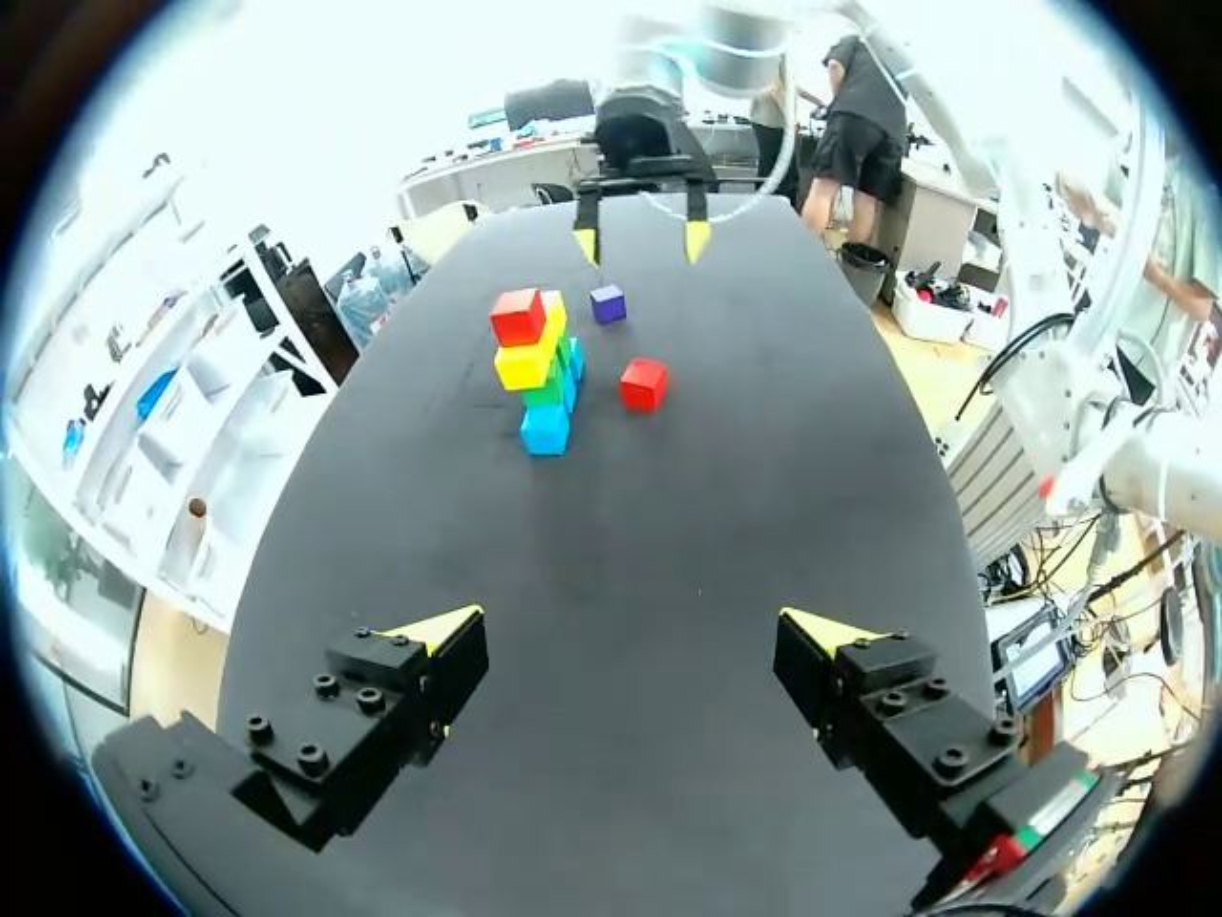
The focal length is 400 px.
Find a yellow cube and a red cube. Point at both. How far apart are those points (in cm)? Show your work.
Yellow cube: at (520, 363), depth ≈ 26.9 cm
Red cube: at (646, 377), depth ≈ 32.7 cm
Gap in the image plane ≈ 9.0 cm
Depth gap = 32.7 - 26.9 = 5.8 cm
Straight-line distance = sqrt(gap in the image plane^2 + depth gap^2) = sqrt(9.0^2 + 5.8^2) = 10.7 cm
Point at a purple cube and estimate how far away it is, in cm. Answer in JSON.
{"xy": [608, 306], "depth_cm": 41.3}
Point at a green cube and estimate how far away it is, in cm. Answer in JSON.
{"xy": [545, 396], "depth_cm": 30.8}
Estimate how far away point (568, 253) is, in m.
0.563
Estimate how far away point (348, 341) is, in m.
1.730
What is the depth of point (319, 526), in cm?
30.9
